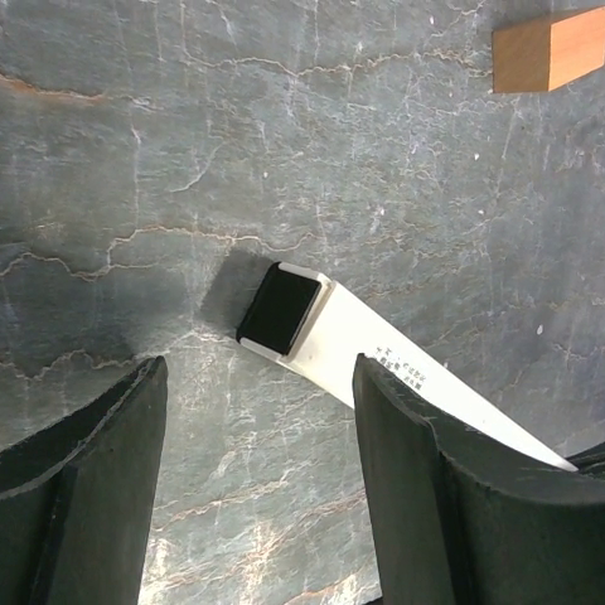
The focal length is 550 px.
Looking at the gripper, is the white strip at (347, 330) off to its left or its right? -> Right.
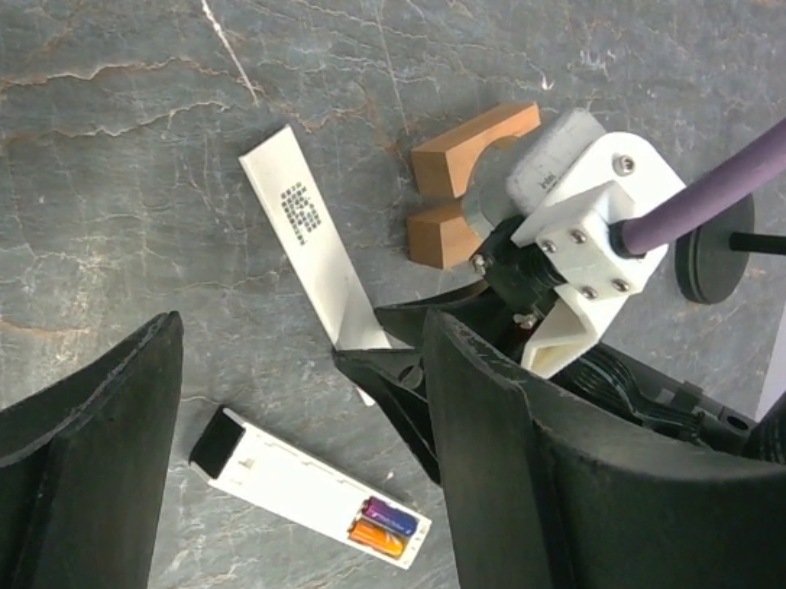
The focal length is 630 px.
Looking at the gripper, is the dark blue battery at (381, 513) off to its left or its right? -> Right.
